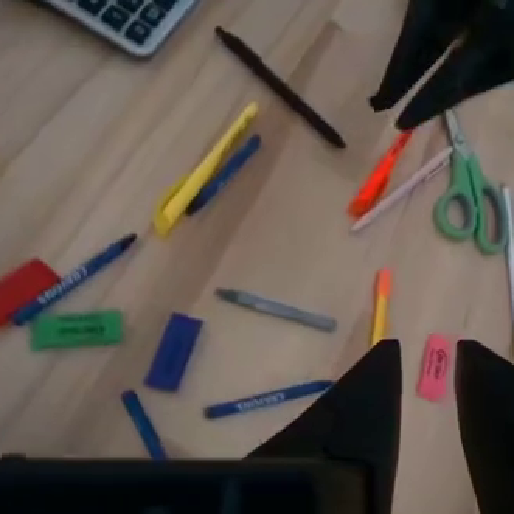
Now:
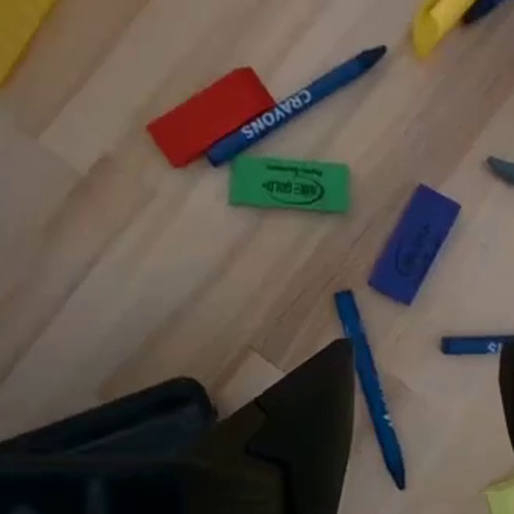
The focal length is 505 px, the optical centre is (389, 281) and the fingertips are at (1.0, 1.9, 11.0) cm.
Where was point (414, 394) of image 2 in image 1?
[189, 451]
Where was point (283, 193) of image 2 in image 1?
[74, 334]
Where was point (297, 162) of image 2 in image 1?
[82, 313]
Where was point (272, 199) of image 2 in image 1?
[66, 340]
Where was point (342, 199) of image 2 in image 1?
[118, 331]
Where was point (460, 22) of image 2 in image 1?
[184, 214]
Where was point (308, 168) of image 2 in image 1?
[90, 315]
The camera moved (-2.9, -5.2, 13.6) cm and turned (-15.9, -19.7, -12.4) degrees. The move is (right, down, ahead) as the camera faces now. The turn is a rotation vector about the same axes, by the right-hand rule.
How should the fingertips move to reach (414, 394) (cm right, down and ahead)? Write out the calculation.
In image 1: (189, 451)
Lens distortion: small
Without the rotation = (189, 451) rotated by (15.9, 19.7, 12.4) degrees = (363, 274)
Disparity in y = 274 − 394 = -120 px
Pixels from centre = 274 − 281 = -7 px
Depth = (focal length × move down − pixels from centre × move ahead) ÷ disparity = (505 × (-5.2) − (-7) × 13.6) ÷ (-120) = (-2626 − (-95.2)) ÷ (-120) = -2530.8 ÷ (-120) = 21.1 cm
Right of the camera = (x − centre x) × depth ÷ focal length = (414 − 389) × 21.1 ÷ 505 = 1.0 cm
Down from the camera = (y − centre y) × depth ÷ focal length = (394 − 281) × 21.1 ÷ 505 = 4.7 cm
From the fingertips = (right, down, depth) − fingertips = (1.0, 4.7, 21.1) − (1.0, 1.9, 11.0) = (0.0, 2.8, 10.1) cm
Between the fingers? no
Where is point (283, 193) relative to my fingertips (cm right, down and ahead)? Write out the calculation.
In image 1: (74, 334)
Lens distortion: small
Without the rotation = (74, 334) rotated by (15.9, 19.7, 12.4) degrees = (285, 151)
Disparity in y = 151 − 193 = -42 px
Pixels from centre = 151 − 281 = -130 px
Depth = (focal length × move down − pixels from centre × move ahead) ÷ disparity = (505 × (-5.2) − (-130) × 13.6) ÷ (-42) = (-2626 − (-1768)) ÷ (-42) = -858 ÷ (-42) = 20.4 cm
Right of the camera = (x − centre x) × depth ÷ focal length = (283 − 389) × 20.4 ÷ 505 = -4.3 cm
Down from the camera = (y − centre y) × depth ÷ focal length = (193 − 281) × 20.4 ÷ 505 = -3.6 cm
From the fingertips = (right, down, depth) − fingertips = (-4.3, -3.6, 20.4) − (1.0, 1.9, 11.0) = (-5.3, -5.5, 9.4) cm
Between the fingers? no
